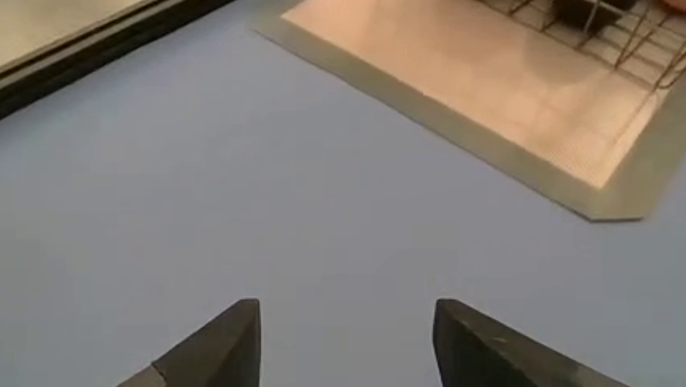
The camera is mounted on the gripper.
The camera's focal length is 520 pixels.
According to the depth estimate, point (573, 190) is 30.5 cm from the camera.
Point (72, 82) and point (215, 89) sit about 9.4 cm from each other.
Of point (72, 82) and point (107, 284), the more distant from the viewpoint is point (72, 82).
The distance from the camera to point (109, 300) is 23.2 cm.
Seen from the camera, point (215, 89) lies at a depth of 33.6 cm.
